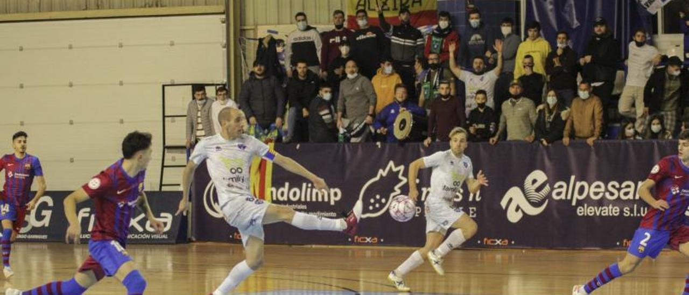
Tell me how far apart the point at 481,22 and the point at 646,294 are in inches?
423

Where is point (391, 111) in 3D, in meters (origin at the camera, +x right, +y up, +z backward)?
(1.02, 0.78, -24.30)

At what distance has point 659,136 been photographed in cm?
2284

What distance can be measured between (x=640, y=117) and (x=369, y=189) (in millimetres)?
6017

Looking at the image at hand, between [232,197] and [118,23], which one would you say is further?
[118,23]

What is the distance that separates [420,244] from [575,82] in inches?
190

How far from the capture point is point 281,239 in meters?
25.7

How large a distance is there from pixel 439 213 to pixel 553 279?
7.42ft

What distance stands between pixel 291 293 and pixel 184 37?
15562 mm

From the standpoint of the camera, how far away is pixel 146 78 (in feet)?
100

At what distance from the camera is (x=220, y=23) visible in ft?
97.8

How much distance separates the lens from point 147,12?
3036 cm

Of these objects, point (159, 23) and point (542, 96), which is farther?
point (159, 23)

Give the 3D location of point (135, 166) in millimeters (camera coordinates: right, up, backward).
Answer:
(-2219, -203, -11797)

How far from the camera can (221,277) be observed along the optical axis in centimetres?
1841

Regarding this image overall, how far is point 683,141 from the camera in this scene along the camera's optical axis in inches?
521

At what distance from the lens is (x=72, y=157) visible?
31.2 m

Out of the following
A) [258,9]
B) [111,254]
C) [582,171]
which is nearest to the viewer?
[111,254]

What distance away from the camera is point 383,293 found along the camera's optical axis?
51.9 feet

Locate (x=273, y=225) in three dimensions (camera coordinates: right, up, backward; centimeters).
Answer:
(-163, -180, -2555)

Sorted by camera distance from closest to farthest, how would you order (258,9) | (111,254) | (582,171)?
1. (111,254)
2. (582,171)
3. (258,9)

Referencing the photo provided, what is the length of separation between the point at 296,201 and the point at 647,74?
26.8 feet

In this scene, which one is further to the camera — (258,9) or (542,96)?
(258,9)
